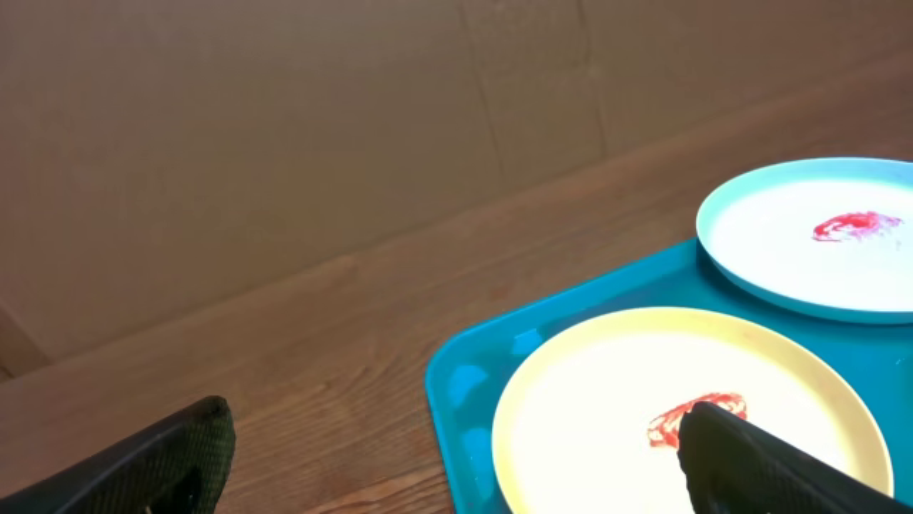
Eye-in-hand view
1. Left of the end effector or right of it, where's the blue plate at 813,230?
right
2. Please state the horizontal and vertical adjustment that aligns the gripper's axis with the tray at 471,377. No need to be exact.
right: 9 mm / down: 161 mm
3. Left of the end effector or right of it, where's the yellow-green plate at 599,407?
right
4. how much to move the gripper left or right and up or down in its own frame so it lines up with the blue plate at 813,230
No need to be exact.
right: 274 mm / down: 65 mm
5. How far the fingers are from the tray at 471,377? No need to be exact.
259 mm
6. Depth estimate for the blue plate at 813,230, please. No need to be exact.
355 mm
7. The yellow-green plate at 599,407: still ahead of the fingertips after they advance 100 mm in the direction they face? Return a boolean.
true
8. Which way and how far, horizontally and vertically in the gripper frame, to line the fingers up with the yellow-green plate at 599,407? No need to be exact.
right: 88 mm / down: 137 mm
